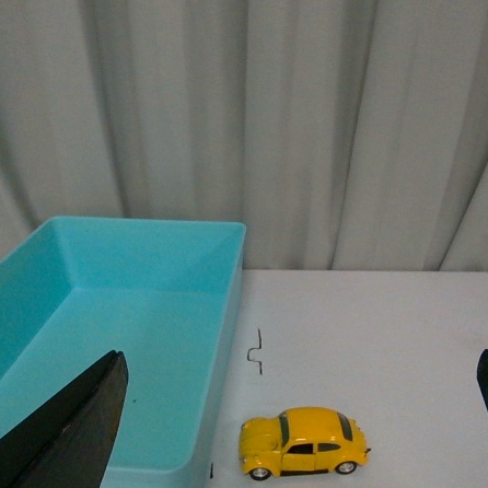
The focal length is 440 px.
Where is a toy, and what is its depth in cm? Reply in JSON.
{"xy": [304, 441], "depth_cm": 33.7}
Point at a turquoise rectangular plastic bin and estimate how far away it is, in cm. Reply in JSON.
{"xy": [0, 355], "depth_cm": 43.2}
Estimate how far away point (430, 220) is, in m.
0.561
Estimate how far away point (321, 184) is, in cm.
54.1
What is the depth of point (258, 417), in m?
0.402
